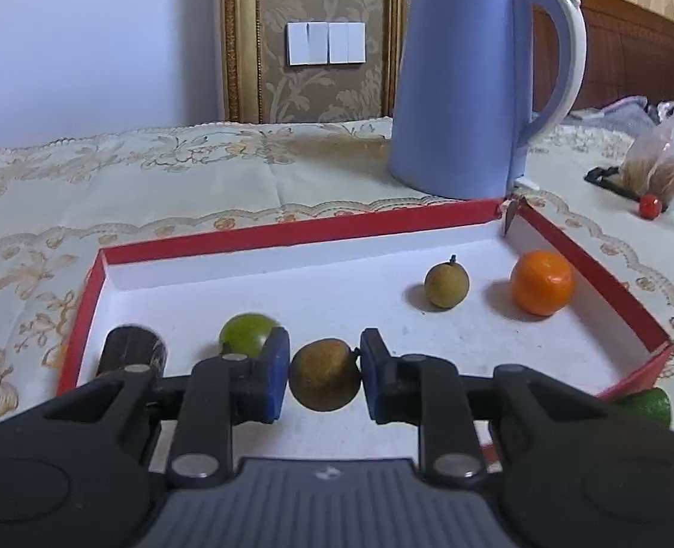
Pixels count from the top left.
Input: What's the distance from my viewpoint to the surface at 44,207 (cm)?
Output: I'd estimate 39.6 cm.
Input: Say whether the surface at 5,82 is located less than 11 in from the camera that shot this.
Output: No
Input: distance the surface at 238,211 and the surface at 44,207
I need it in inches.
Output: Around 8.7 in.
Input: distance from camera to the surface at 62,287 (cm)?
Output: Estimated at 28.6 cm.
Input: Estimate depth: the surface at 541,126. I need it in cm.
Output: That's 38.0 cm.
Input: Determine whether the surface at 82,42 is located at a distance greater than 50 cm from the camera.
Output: Yes
